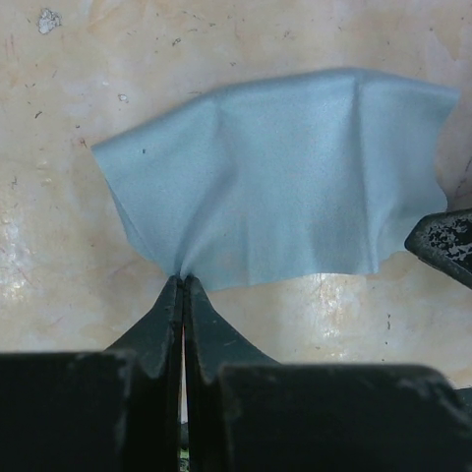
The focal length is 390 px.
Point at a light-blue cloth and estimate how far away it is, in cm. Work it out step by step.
Pixel: (267, 181)
Edge pixels: (113, 197), (433, 162)
Span in pixels = sqrt((433 - 113)^2 + (197 - 162)^2) = 322 px
Actual span: about 12.0 cm
Distance from the camera = focal length * actual span / span in pixels = 390 * 12.0 / 322 = 14.5 cm
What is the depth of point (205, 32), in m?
0.14
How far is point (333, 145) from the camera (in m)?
0.13
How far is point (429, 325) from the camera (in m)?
0.15
